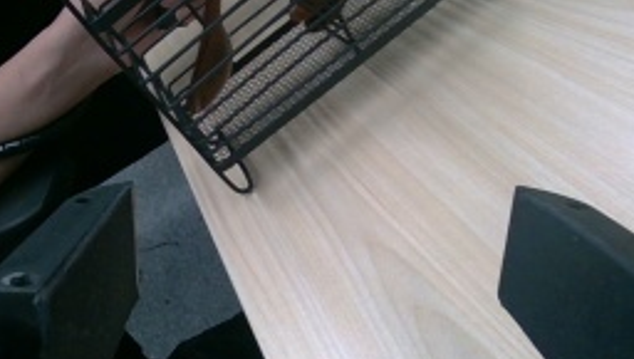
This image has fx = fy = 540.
[request] Which is farther out, the spot at pixel (x=560, y=179) or the spot at pixel (x=466, y=33)?
(A) the spot at pixel (x=466, y=33)
(B) the spot at pixel (x=560, y=179)
[reply] (A)
[request] Which is farther out, the spot at pixel (x=330, y=308) or the spot at pixel (x=553, y=345)?
(A) the spot at pixel (x=553, y=345)
(B) the spot at pixel (x=330, y=308)
[reply] (B)
[request] Which is farther out, the spot at pixel (x=350, y=221) or the spot at pixel (x=234, y=75)?
(A) the spot at pixel (x=234, y=75)
(B) the spot at pixel (x=350, y=221)
[reply] (A)
[request] What's the distance from my viewpoint to the spot at pixel (x=454, y=45)?
(A) 0.306 m
(B) 0.589 m
[reply] (A)
[request] Could you work out the distance between the spot at pixel (x=234, y=75) and the spot at pixel (x=454, y=45)?
(A) 0.144 m
(B) 0.490 m
(C) 0.326 m
(D) 0.217 m
[reply] (A)
